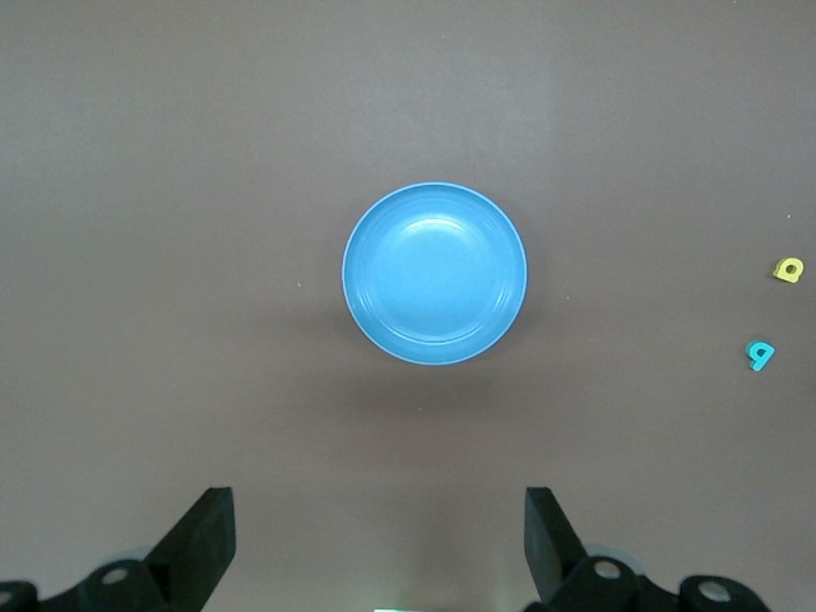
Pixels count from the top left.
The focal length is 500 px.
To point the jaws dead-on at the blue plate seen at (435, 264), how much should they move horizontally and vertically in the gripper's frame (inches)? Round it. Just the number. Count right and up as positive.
(+1, +3)
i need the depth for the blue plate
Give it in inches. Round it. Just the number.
21
